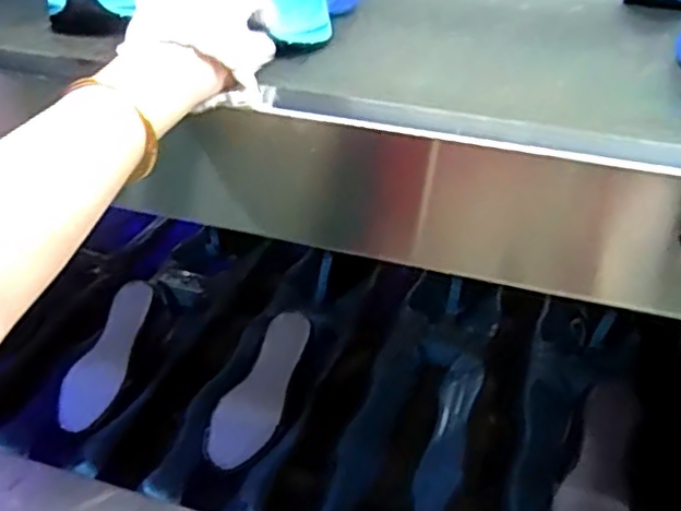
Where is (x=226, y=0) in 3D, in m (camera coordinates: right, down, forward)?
(-0.076, -0.170, 0.484)

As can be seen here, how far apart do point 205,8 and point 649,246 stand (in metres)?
0.627

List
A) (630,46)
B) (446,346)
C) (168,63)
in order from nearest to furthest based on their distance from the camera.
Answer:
1. (168,63)
2. (630,46)
3. (446,346)

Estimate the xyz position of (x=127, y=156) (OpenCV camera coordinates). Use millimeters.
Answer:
(-112, -52, 381)

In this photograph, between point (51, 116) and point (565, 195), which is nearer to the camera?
point (51, 116)

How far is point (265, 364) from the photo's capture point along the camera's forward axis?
89.4cm

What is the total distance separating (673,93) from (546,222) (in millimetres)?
383

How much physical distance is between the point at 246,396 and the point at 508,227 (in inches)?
15.46

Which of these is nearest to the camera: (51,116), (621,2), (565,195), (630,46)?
(51,116)

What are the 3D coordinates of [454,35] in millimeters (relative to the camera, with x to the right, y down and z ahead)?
(102, -196, 645)

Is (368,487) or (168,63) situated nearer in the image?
(168,63)

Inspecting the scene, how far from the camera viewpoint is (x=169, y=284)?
1125mm

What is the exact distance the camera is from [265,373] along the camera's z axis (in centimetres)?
88.8

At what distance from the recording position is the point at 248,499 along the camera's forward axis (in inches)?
30.38

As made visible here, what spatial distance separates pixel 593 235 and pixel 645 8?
0.272m

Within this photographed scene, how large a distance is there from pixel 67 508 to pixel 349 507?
0.944ft

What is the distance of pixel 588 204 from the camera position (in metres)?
0.886

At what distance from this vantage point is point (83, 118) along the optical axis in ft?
1.244

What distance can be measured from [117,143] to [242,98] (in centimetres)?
10.8

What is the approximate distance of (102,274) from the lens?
1129mm

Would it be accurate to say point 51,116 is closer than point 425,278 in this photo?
Yes

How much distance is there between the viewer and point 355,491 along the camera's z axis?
2.632 feet

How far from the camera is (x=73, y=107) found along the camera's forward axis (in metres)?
0.383
